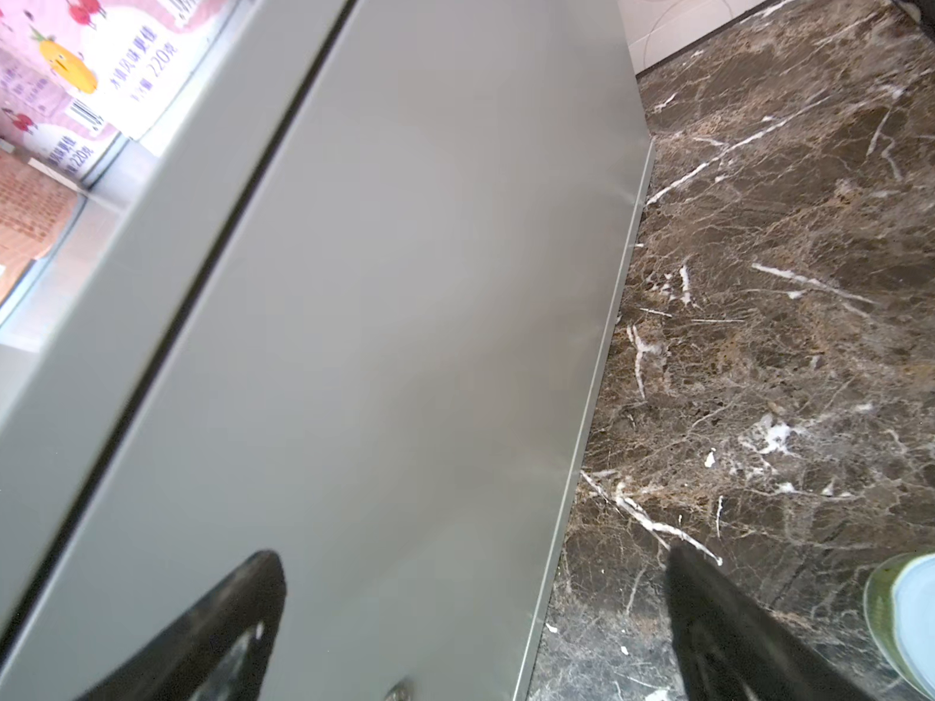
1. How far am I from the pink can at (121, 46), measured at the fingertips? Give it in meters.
0.189
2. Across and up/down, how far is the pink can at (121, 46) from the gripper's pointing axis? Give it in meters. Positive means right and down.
-0.116, -0.111
